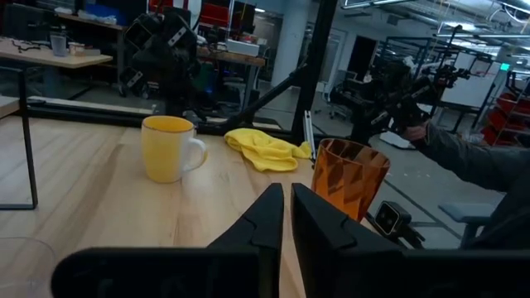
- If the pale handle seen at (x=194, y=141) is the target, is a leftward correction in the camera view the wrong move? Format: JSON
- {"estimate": "no"}
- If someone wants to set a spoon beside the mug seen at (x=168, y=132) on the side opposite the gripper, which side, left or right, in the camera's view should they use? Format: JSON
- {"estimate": "left"}
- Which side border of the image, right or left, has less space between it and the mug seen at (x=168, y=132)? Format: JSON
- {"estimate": "left"}
